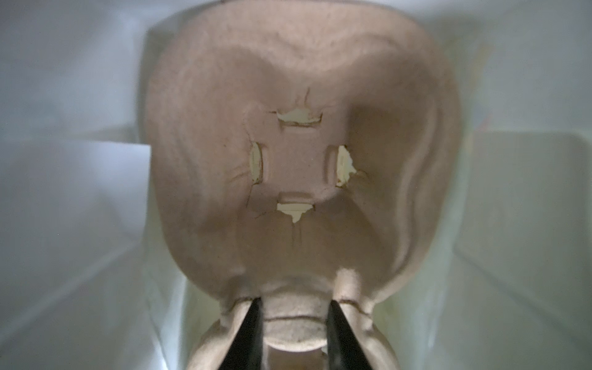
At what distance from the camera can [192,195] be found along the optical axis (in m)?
0.087

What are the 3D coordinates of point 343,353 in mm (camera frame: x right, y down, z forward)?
(16, 48, 66)

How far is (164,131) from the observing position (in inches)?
2.88

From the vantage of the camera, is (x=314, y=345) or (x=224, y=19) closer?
(x=224, y=19)

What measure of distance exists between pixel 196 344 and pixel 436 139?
122mm

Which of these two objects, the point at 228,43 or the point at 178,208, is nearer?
the point at 228,43

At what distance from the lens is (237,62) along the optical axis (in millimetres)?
72

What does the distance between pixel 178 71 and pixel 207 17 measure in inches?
0.68

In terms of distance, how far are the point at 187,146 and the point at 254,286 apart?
0.191 ft

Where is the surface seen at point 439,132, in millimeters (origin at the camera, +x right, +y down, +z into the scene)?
(58, -21, 81)

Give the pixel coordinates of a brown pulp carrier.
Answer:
[298, 160]

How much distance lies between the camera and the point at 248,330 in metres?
0.073

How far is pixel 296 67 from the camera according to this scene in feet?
0.245

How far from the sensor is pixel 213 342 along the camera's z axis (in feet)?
0.260

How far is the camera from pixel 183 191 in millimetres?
85

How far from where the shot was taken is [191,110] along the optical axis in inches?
2.95

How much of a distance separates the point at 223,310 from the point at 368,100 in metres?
0.102
